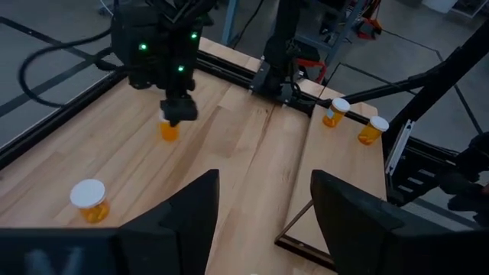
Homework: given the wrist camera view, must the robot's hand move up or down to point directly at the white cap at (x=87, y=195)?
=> down
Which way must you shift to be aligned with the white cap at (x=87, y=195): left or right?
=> left
